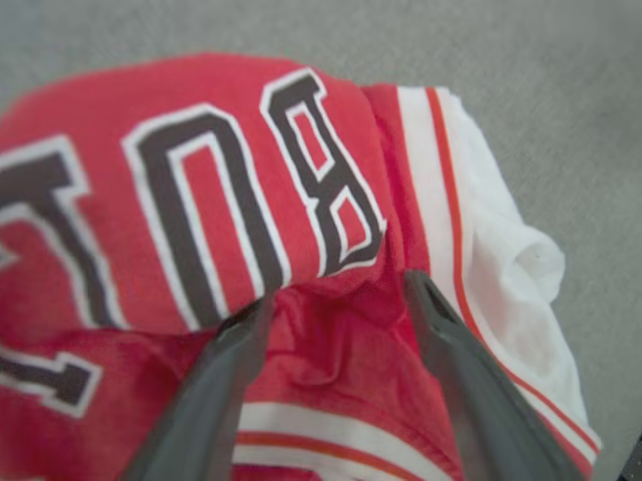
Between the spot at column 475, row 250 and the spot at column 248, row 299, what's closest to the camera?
The nearer one is the spot at column 248, row 299.

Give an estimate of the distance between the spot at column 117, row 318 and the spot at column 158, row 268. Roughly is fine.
Estimated: 2 centimeters.

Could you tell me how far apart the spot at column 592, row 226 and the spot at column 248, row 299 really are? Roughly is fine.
approx 20 centimeters

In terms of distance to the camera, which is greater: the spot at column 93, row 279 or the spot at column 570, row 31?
It's the spot at column 570, row 31.

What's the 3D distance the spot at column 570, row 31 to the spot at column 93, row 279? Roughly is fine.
About 30 centimeters apart.

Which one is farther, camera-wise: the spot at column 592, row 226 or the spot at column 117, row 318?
The spot at column 592, row 226 lies farther out.

